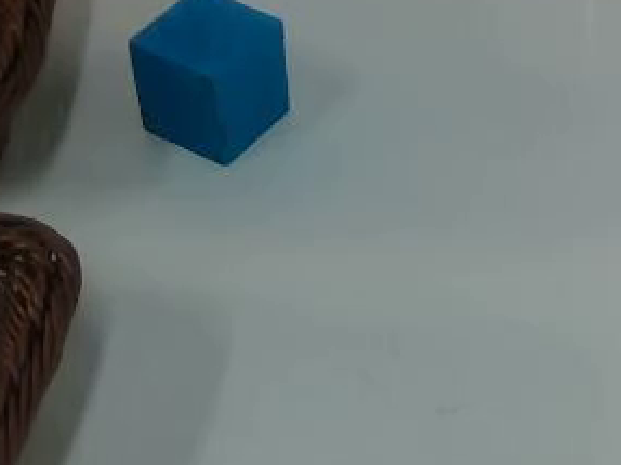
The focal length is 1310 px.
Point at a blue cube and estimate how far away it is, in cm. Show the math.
Position in the image: (208, 72)
Edge pixels: (131, 43), (287, 106)
Apparent span = √((287 − 131)² + (106 − 43)²) = 168 px
Actual span ≈ 7.7 cm
Distance from the camera = focal length × actual span / apparent span = 1310 × 7.7 / 168 = 60.0 cm
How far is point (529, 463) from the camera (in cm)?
47.2
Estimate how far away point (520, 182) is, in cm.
56.9
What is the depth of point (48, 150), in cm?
60.0
